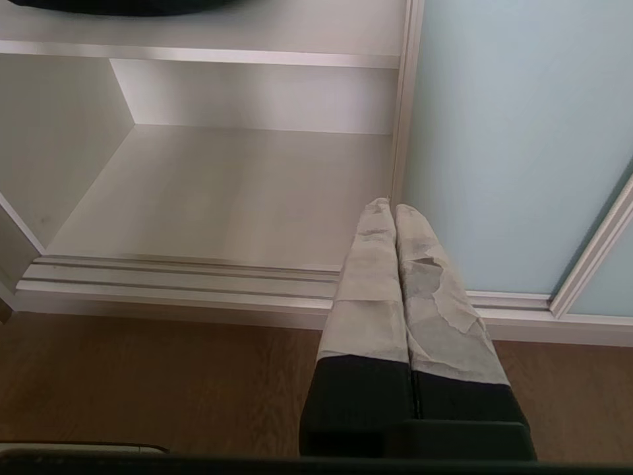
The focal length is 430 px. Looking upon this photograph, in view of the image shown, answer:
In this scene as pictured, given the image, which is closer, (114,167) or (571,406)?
(571,406)

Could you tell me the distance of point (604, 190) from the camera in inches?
22.86

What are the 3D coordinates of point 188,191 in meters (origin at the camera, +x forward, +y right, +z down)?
(1.054, -0.302, -0.109)

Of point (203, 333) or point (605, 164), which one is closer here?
point (605, 164)

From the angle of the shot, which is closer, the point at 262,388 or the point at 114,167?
the point at 262,388

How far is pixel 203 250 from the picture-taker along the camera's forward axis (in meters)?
0.938

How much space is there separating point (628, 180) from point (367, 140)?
0.676m

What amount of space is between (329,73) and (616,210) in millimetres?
721

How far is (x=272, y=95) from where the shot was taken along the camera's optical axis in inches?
44.74

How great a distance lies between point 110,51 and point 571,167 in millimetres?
634

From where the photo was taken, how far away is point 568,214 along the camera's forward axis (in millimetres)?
628

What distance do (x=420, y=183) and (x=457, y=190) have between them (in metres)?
0.057

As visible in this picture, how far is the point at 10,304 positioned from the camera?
93.3cm

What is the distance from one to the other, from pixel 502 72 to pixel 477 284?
0.411m

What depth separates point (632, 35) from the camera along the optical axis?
42.9cm

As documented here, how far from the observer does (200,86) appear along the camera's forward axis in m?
1.147

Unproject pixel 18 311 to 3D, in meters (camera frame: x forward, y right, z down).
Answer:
(0.952, -0.619, 0.155)

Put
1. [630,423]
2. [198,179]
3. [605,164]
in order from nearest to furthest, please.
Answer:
[605,164] → [630,423] → [198,179]

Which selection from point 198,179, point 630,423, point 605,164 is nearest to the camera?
point 605,164

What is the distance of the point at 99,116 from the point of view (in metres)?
1.107

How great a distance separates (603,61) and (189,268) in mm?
784

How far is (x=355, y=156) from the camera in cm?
110.2

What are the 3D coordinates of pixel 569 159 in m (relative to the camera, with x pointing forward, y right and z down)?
(0.552, 0.340, -0.104)
